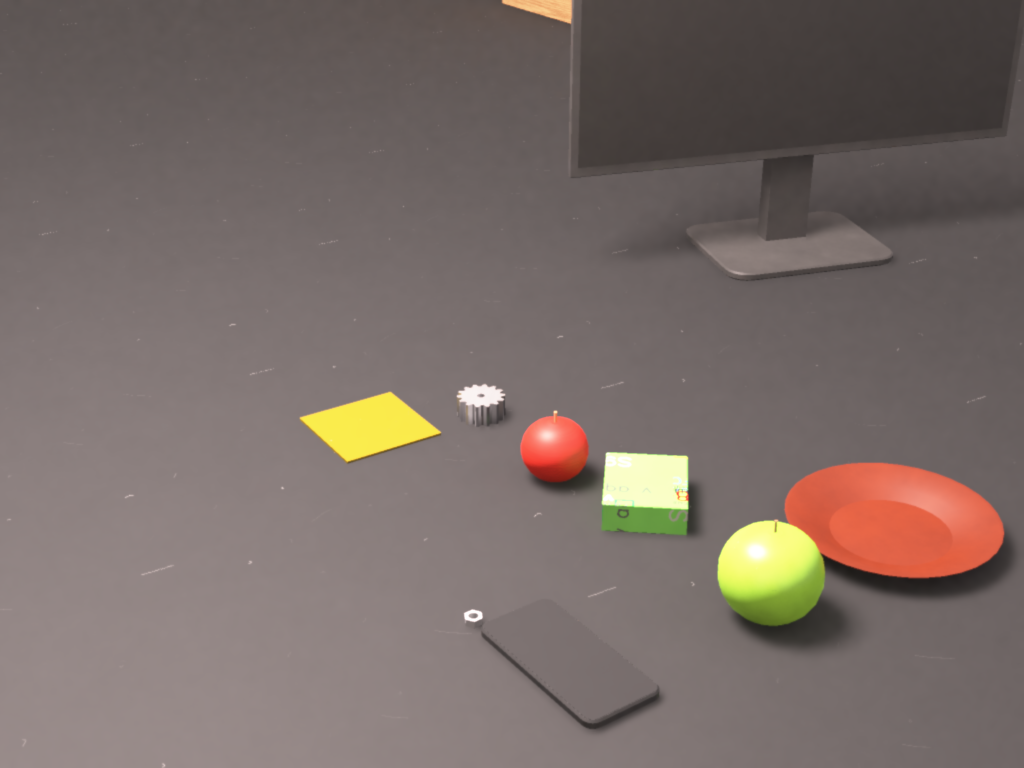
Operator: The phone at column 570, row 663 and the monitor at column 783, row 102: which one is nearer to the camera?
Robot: the phone
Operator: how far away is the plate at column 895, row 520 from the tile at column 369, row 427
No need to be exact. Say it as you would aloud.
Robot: fifty centimetres
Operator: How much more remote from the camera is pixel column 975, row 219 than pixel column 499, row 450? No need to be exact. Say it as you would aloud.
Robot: fifty-four centimetres
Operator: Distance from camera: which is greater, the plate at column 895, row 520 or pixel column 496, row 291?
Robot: pixel column 496, row 291
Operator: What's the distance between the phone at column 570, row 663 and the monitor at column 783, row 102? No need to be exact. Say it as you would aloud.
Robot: eighty-nine centimetres
